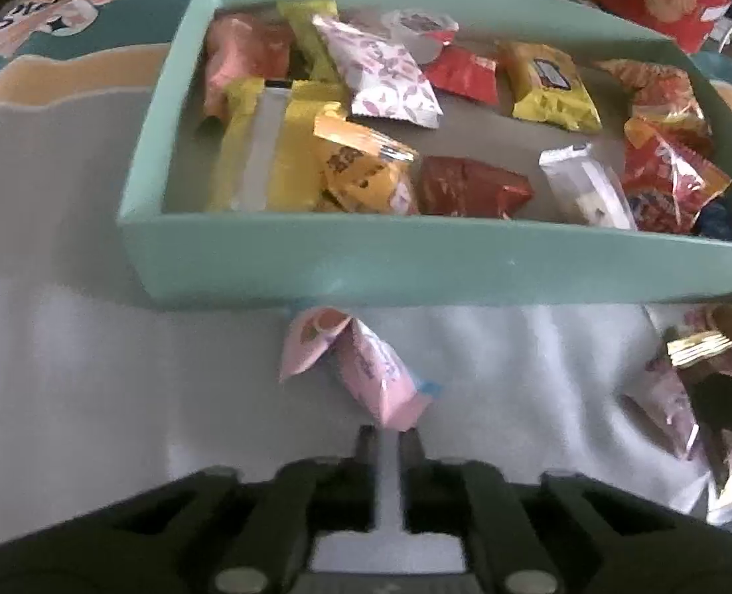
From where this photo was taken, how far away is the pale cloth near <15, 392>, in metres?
0.162m

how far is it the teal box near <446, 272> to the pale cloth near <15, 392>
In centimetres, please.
18.4cm

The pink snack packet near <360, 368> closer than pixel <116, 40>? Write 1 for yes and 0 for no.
1

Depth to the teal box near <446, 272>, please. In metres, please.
0.190m

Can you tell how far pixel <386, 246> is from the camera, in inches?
6.8in

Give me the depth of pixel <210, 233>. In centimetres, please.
15.4cm

